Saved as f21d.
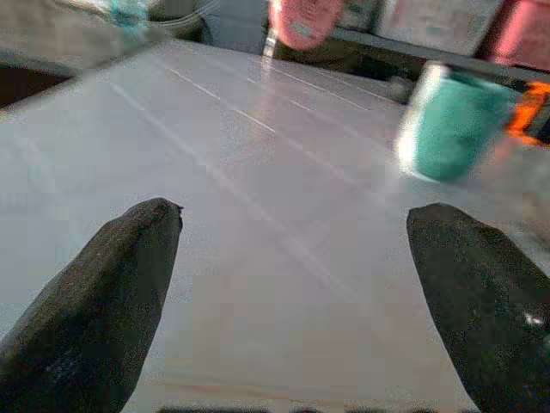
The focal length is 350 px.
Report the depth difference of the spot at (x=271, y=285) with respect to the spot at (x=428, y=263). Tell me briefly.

Roughly 3.5 inches farther from the camera.

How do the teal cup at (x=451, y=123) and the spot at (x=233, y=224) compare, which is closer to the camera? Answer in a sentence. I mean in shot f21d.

The spot at (x=233, y=224) is closer to the camera.

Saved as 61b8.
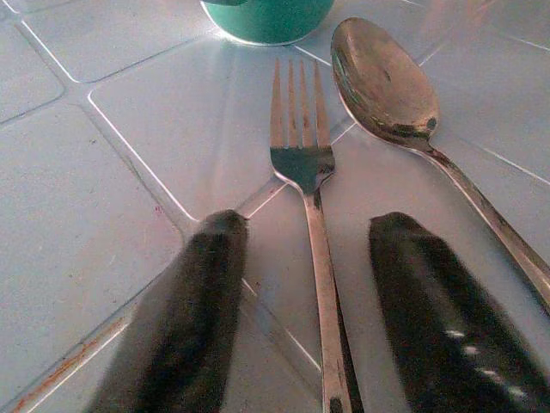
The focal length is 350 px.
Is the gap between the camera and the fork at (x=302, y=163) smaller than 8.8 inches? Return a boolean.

true

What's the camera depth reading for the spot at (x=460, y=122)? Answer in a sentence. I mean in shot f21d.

I'd estimate 11.3 inches.

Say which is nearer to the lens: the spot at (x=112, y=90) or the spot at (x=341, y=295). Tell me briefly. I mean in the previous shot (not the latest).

Should be the spot at (x=341, y=295).

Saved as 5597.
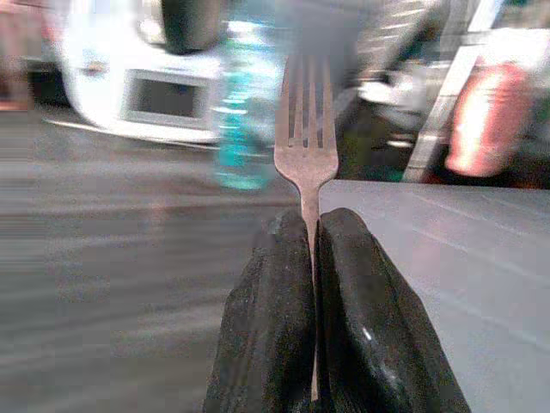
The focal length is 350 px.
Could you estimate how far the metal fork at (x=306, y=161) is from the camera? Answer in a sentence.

It's roughly 4.7 inches from the lens.

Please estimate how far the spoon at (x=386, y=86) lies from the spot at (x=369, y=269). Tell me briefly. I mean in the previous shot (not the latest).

Just about 3.0 inches.

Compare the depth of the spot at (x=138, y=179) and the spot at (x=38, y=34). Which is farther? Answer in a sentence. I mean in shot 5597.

It's the spot at (x=38, y=34).

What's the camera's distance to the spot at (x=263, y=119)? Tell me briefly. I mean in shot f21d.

15.4 inches.

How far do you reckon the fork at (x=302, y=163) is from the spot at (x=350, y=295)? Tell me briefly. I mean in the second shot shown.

approx 2.0 inches

